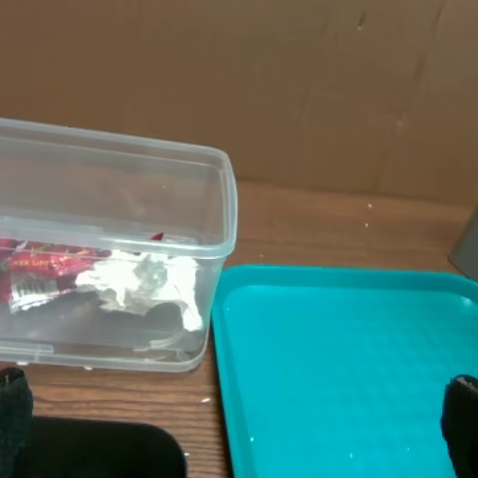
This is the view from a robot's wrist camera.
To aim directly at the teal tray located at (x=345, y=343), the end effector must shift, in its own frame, down.
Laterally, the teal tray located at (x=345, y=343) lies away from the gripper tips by 0.090 m to the right.
